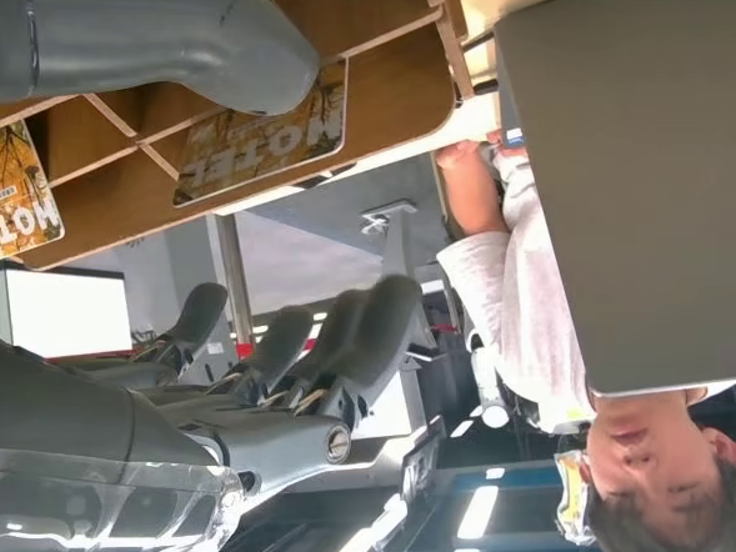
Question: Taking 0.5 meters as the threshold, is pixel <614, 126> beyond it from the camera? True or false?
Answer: false

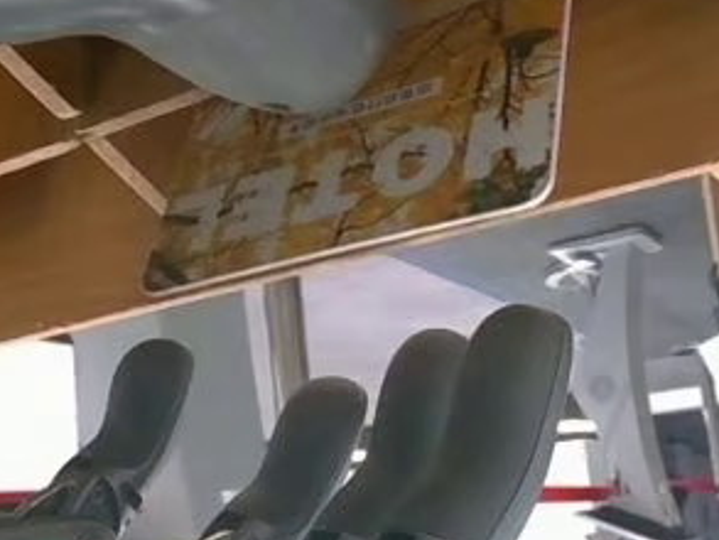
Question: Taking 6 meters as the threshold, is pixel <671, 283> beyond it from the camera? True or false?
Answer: false

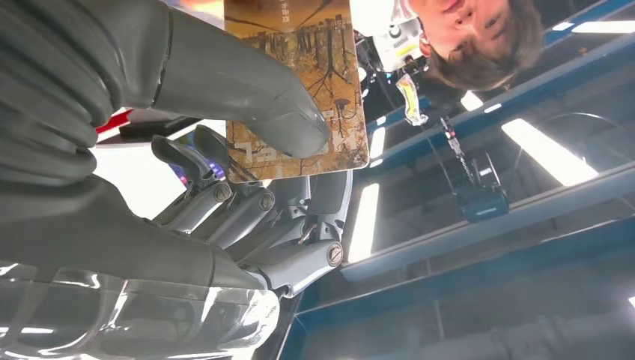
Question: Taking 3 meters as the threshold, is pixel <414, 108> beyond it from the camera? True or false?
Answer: false

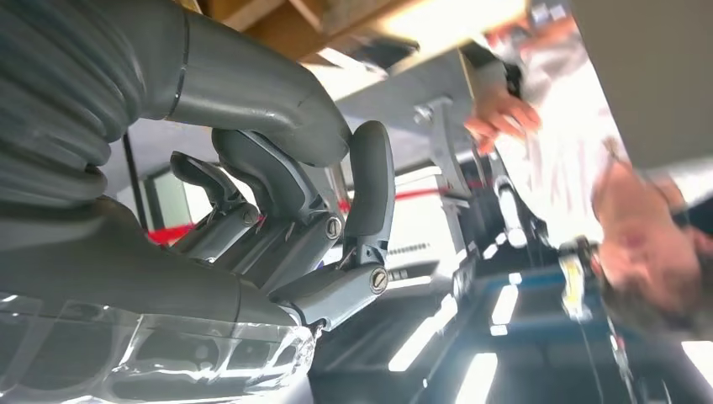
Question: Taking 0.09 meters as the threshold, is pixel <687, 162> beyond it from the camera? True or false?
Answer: true

